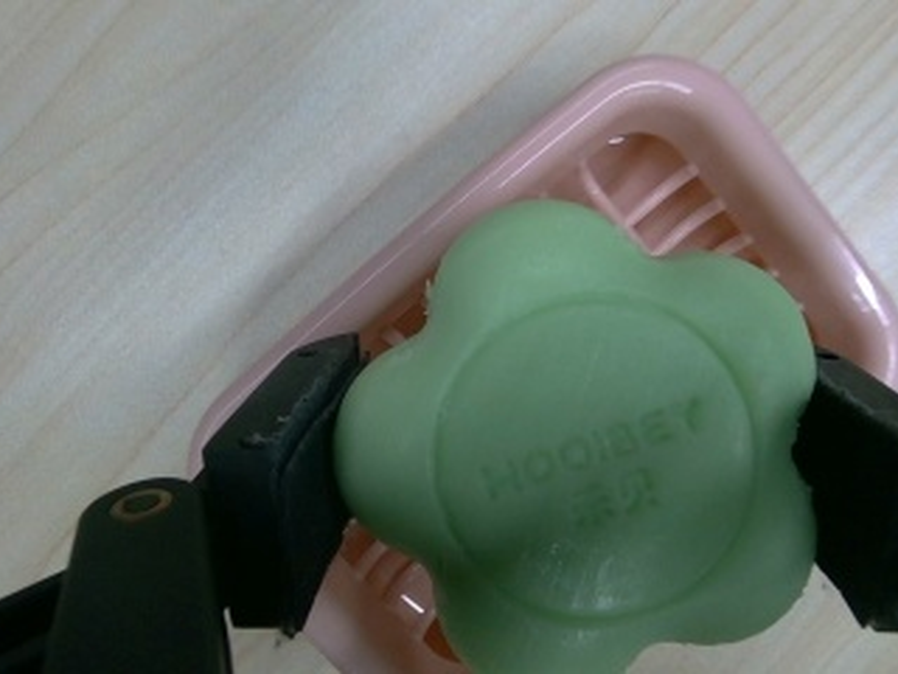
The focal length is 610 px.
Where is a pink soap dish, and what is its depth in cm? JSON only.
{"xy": [655, 150], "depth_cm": 12.4}
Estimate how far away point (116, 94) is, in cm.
12.7
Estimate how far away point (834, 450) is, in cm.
7.8
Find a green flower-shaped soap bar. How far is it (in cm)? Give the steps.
Pixel: (565, 436)
Edge pixels: (338, 438), (792, 438)
Span in pixels = 792 − 338 = 454 px
Real span ≈ 5.8 cm
Distance = focal length × real span ÷ span in pixels = 610 × 5.8 ÷ 454 = 7.8 cm
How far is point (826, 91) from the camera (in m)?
0.139
